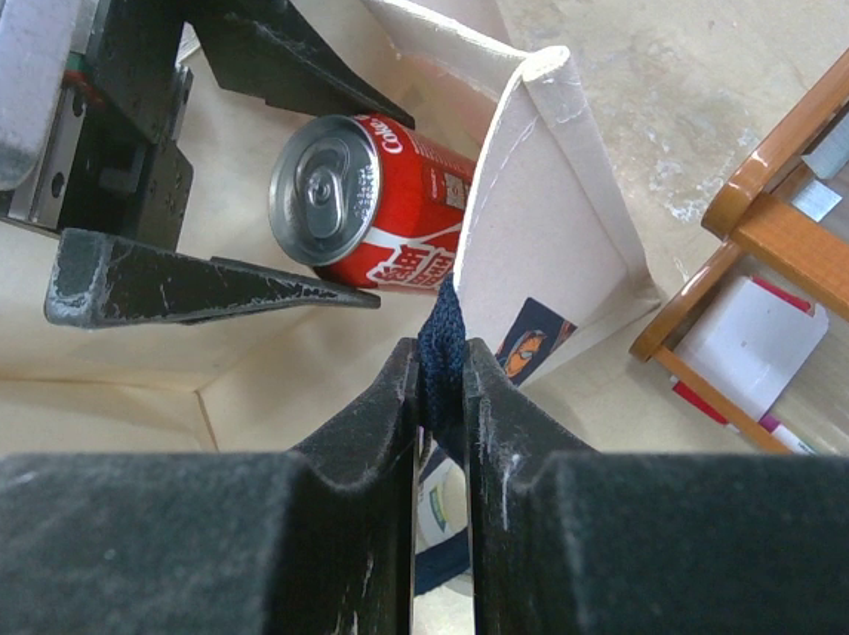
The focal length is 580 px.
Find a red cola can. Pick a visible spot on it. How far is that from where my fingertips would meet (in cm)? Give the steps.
Where the fingertips would meet: at (442, 349), depth ~ 15.0 cm
Red cola can: at (366, 194), depth ~ 19.7 cm
Ahead = object depth - fingertip depth = 19.7 - 15.0 = 4.7 cm
Right of the fingertips ~ -2.6 cm
Down from the fingertips ~ -4.7 cm
Straight-line distance = sqrt(ahead**2 + right**2 + down**2) = sqrt(4.7**2 + (-2.6)**2 + (-4.7)**2) = 7.1 cm
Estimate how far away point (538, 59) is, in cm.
14.2
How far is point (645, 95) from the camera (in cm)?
40.3
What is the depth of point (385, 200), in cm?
19.7
